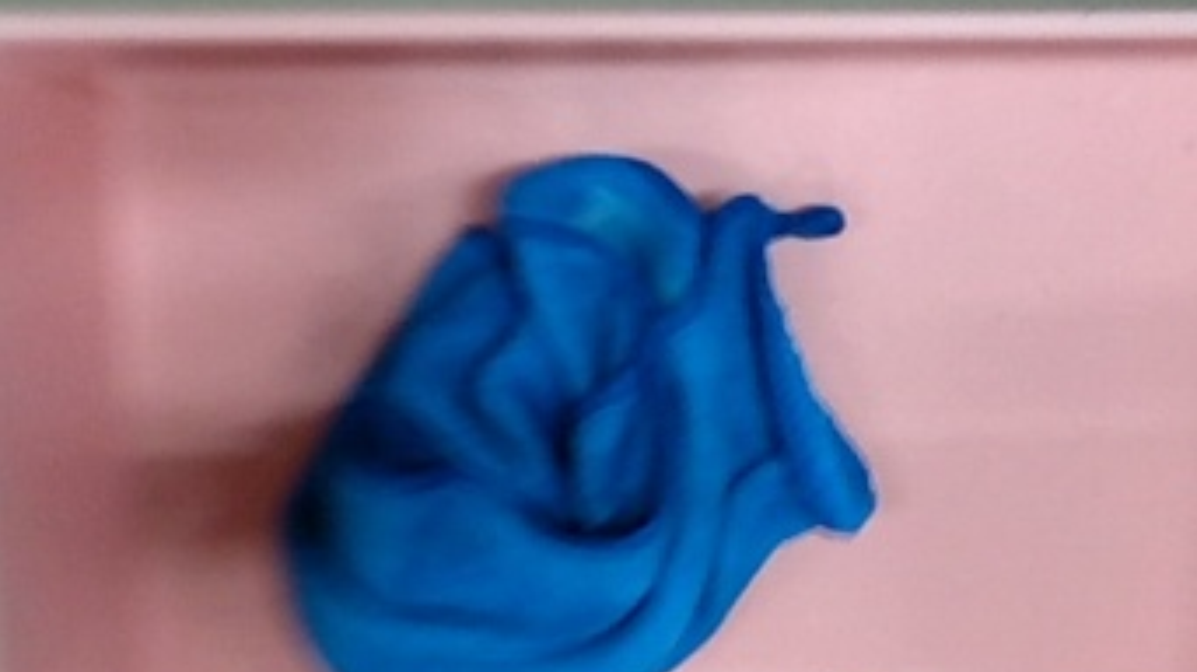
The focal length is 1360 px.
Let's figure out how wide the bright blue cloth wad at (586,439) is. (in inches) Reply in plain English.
Edge to edge, the bright blue cloth wad at (586,439) spans 5.3 in.
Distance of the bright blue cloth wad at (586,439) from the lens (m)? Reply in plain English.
The camera sees the bright blue cloth wad at (586,439) at a depth of 0.302 m.
